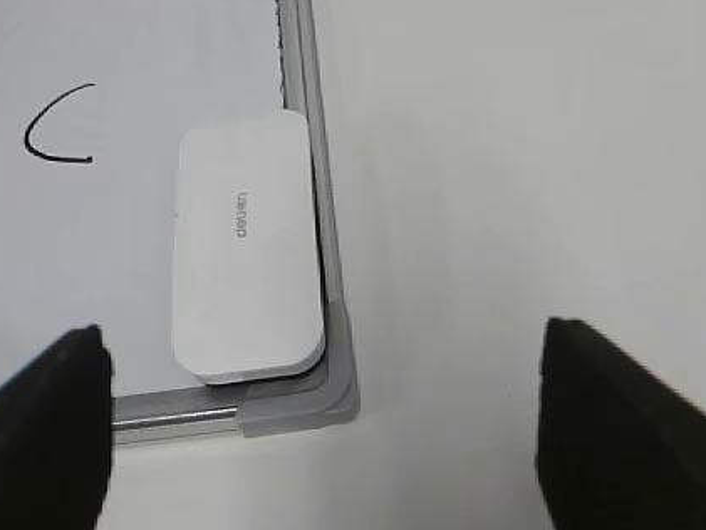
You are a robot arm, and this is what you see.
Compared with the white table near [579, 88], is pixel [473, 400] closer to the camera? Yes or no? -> Yes
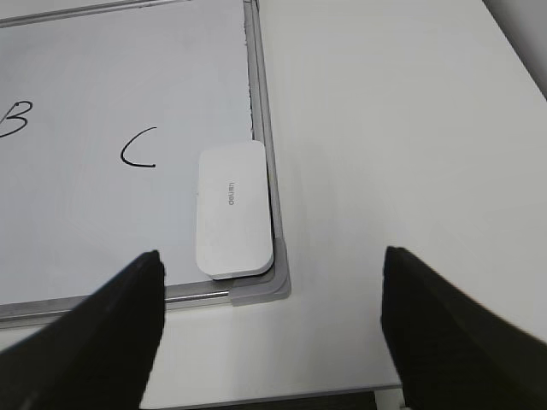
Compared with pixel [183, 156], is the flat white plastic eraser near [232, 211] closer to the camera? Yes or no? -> Yes
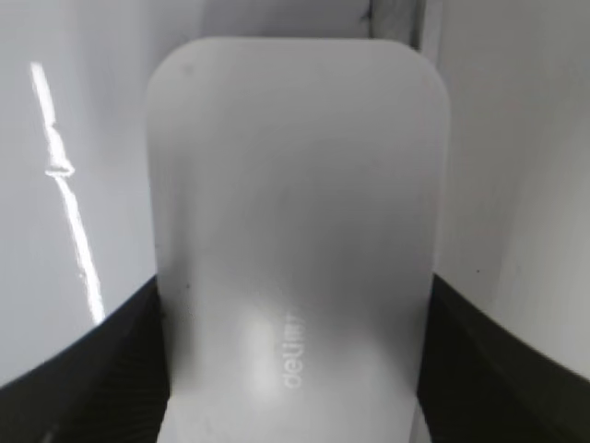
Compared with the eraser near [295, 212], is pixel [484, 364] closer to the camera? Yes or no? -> Yes
